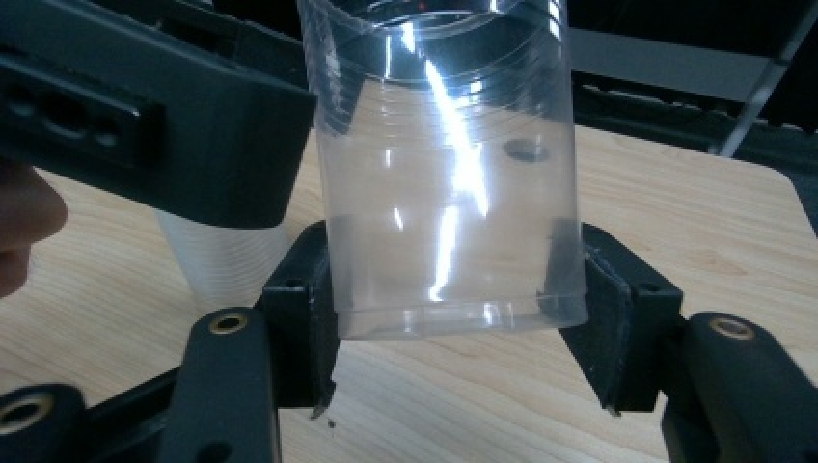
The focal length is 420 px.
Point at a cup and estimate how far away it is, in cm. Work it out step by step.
Location: (440, 85)
Edge pixels: (323, 171), (573, 153)
Size in pixels = √((573 - 323)² + (171 - 153)²) = 251 px
Physical size ≈ 4.7 cm
Distance = focal length · physical size / size in pixels = 420 · 4.7 / 251 = 7.9 cm
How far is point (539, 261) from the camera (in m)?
0.076
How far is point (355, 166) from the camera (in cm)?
7.6
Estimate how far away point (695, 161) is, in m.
0.440
